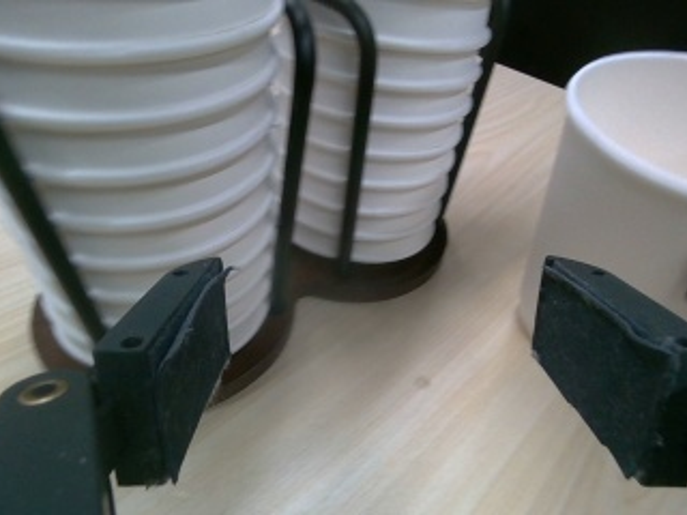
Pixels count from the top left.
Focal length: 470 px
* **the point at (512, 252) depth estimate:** 266 millimeters
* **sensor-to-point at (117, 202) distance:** 116 millimeters
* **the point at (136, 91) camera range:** 100 millimeters
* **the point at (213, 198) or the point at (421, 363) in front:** the point at (213, 198)
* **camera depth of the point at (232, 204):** 135 millimeters
